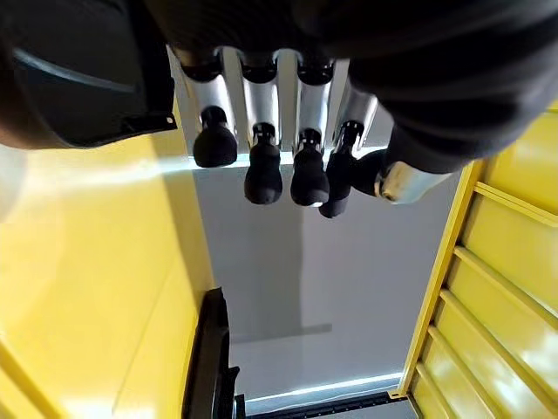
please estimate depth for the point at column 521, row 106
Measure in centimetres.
5.0 centimetres.

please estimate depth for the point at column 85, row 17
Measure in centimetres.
13.3 centimetres.

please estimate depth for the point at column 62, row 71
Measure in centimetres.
12.2 centimetres.

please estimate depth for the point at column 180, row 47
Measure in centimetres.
7.9 centimetres.

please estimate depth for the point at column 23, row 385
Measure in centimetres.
12.4 centimetres.

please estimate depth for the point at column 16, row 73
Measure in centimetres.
10.2 centimetres.

